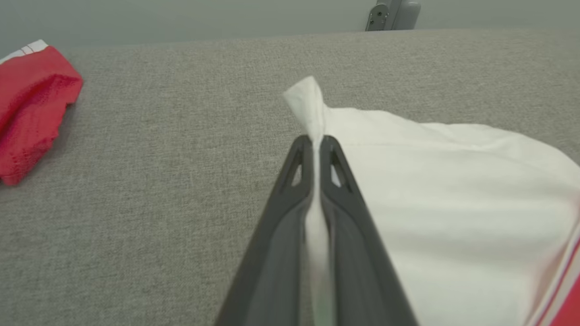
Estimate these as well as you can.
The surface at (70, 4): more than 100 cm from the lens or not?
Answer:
nope
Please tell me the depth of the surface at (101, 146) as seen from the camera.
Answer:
roughly 18.6 cm
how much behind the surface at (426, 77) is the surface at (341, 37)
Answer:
roughly 4.2 cm
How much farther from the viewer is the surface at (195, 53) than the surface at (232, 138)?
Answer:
roughly 6.2 cm
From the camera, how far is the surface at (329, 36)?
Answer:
roughly 28.1 cm
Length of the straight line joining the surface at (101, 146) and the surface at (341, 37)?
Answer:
roughly 21.1 cm
